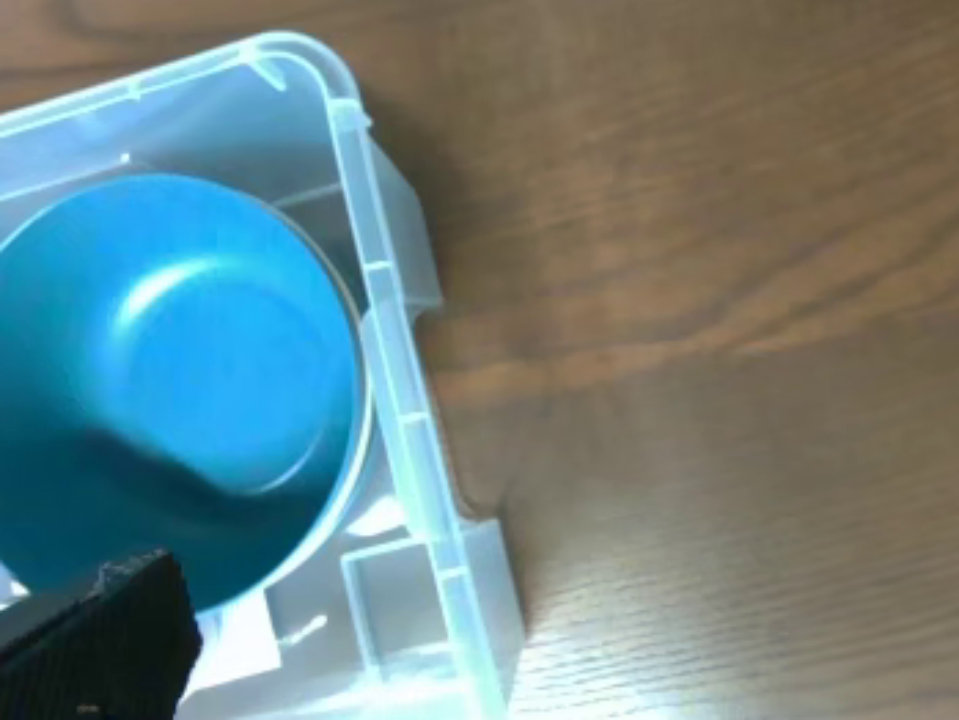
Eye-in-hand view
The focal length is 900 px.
Are my fingertips within 20 cm of the container at [347, 696]?
Answer: No
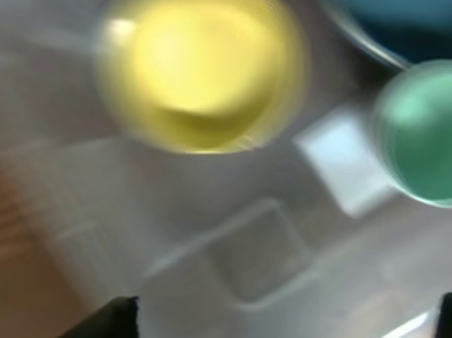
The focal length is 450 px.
Are my fingertips within 50 cm of the green cup at [448, 136]?
Answer: Yes
